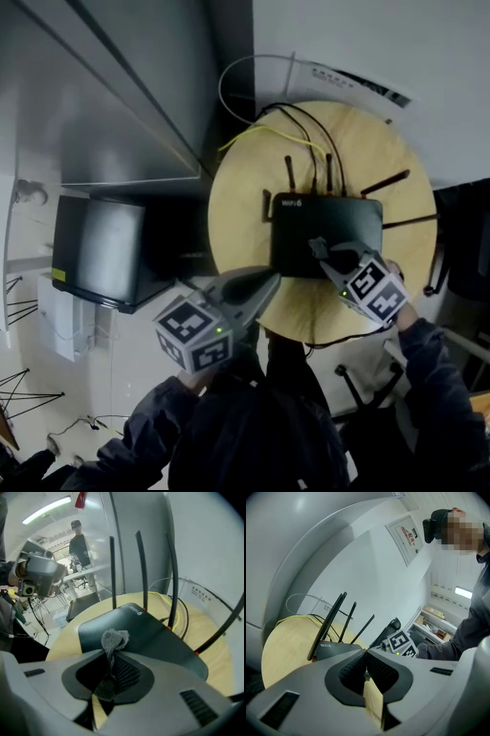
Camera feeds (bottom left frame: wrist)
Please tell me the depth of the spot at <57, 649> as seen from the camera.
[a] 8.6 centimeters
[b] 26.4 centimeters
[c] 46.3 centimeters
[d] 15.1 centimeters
[d] 15.1 centimeters

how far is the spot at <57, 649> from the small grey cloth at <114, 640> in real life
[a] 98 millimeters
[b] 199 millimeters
[b] 199 millimeters

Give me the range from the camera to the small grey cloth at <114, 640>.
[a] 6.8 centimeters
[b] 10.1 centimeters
[b] 10.1 centimeters

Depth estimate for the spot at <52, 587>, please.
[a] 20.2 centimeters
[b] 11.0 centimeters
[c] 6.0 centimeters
[b] 11.0 centimeters

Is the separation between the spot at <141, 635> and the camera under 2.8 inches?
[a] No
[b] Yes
[a] No

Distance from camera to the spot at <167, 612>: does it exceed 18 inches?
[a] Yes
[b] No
[b] No

